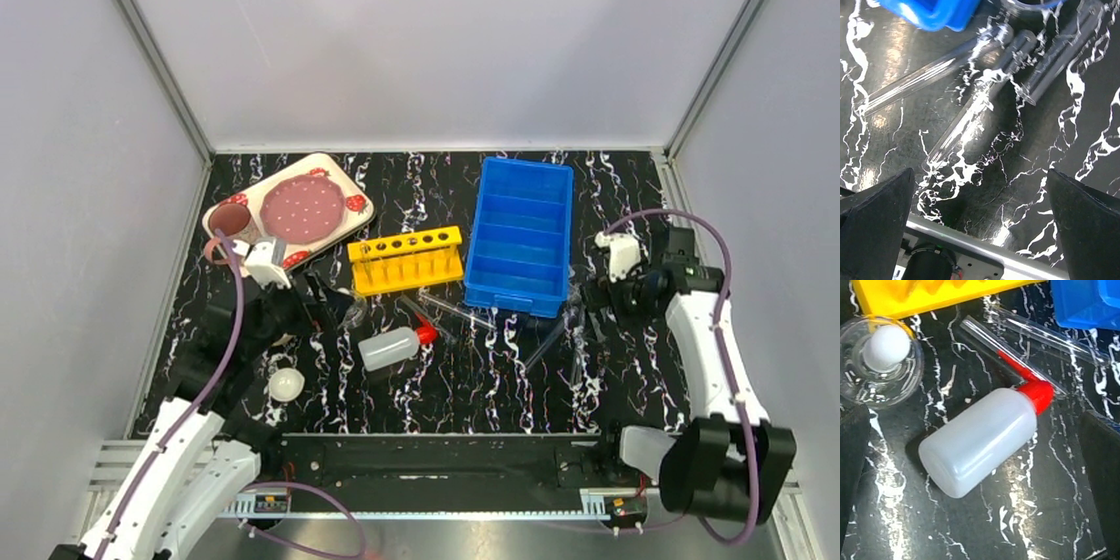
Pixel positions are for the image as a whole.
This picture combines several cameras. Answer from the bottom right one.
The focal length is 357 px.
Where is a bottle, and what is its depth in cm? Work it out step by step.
Location: (979, 441)
Endpoints: (965, 410), (1014, 452)
Size in the image = √((1014 - 965)² + (452 - 410)²) = 65 px
Real size ≈ 6.0 cm
Depth = focal length × real size / size in the image = 357 × 6.0 / 65 = 33.0 cm
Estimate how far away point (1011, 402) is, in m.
0.332
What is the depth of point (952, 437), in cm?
29.7
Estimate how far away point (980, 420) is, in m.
0.313
